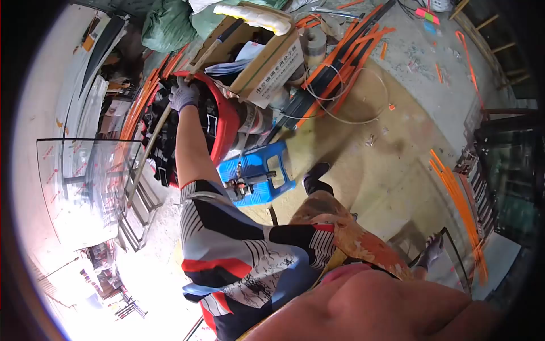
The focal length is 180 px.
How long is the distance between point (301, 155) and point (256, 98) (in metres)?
0.66

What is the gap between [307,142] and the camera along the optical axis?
4.188ft

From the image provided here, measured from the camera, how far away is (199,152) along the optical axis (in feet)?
0.96

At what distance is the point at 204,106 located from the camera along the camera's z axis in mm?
570

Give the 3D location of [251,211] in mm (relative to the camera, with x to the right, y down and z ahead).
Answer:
(-241, 372, 1444)

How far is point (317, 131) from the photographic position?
124.1cm

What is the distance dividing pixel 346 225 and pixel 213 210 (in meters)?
0.21

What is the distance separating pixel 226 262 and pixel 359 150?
1.25 m

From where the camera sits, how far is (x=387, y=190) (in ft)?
3.81

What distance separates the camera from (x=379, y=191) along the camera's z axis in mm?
1181

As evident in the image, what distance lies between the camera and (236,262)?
14.1 centimetres

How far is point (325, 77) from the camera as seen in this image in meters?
1.11

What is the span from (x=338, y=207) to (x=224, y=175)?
61.2 centimetres

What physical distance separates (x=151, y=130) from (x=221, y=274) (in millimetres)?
652

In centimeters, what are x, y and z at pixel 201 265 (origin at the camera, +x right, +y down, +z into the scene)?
(-8.0, 10.0, 14.5)

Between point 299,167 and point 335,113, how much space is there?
0.49 metres

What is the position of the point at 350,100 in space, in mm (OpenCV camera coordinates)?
(515, -486, 1125)

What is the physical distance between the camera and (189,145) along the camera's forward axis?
0.973 feet
